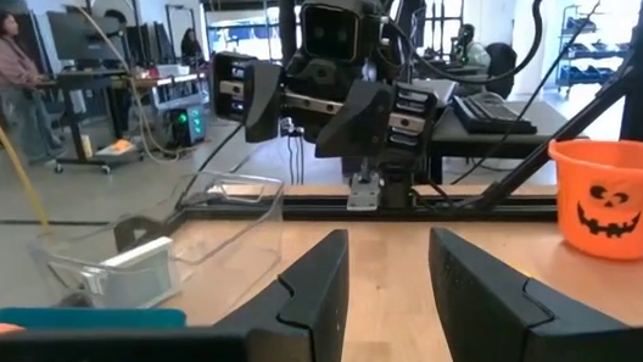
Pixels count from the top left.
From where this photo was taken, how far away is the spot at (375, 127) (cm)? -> Roughly 29.5 centimeters.
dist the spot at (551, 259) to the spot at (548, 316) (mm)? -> 530 millimeters
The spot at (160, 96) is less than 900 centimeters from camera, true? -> Yes
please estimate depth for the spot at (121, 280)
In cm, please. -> It's about 43.0 centimeters away.
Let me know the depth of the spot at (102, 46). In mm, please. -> The spot at (102, 46) sits about 4245 millimeters away.
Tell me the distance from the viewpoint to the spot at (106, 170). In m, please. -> Approximately 4.163 meters.
